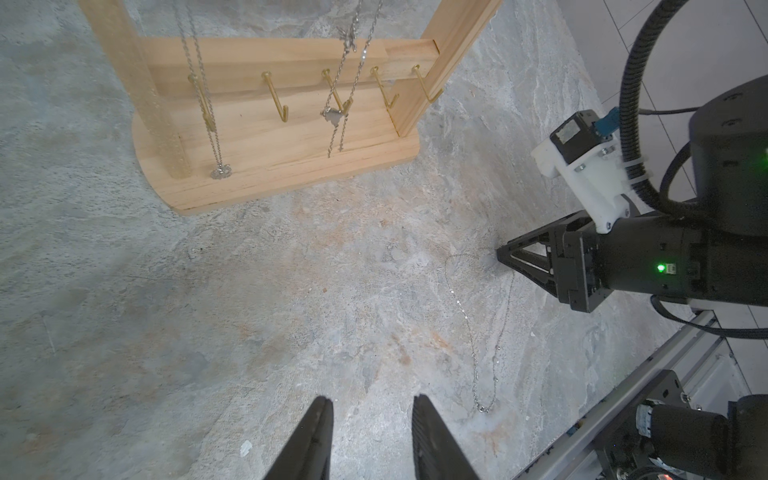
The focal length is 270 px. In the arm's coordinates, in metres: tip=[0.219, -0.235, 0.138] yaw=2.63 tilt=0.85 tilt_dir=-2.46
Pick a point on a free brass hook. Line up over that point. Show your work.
Free brass hook: pixel (374, 71)
Going straight down, the gripper lands at: (310, 370)
Offset right in the picture ≈ 0.018 m
Offset up in the picture ≈ 0.194 m
Picture right, in the arm's axes = (cos(yaw), sin(yaw)) = (cos(2.63), sin(2.63)) = (-0.872, 0.490)
Picture up, in the arm's axes = (-sin(yaw), cos(yaw)) = (-0.490, -0.872)
Move = offset right × picture right + offset up × picture up = 0.018 × (-0.872, 0.490) + 0.194 × (-0.490, -0.872) = (-0.111, -0.160) m
New position = tip + move = (0.219, -0.235) + (-0.111, -0.160) = (0.108, -0.395) m
Distance to move = √((-0.111)² + (-0.160)²) = 0.195 m
Lined up already (within 0.02 m)? 0.195 ≥ 0.02, so no
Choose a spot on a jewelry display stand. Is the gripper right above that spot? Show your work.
Jewelry display stand: pixel (262, 74)
Going straight down, the gripper lands at: (310, 370)
Offset right in the picture ≈ -0.053 m
Offset up in the picture ≈ 0.163 m
Picture right, in the arm's axes = (cos(yaw), sin(yaw)) = (cos(2.63), sin(2.63)) = (-0.872, 0.490)
Picture up, in the arm's axes = (-sin(yaw), cos(yaw)) = (-0.490, -0.872)
Move = offset right × picture right + offset up × picture up = -0.053 × (-0.872, 0.490) + 0.163 × (-0.490, -0.872) = (-0.034, -0.168) m
New position = tip + move = (0.219, -0.235) + (-0.034, -0.168) = (0.185, -0.403) m
Distance to move = √((-0.034)² + (-0.168)²) = 0.171 m
Lined up (within 0.02 m)? 0.171 ≥ 0.02, so no
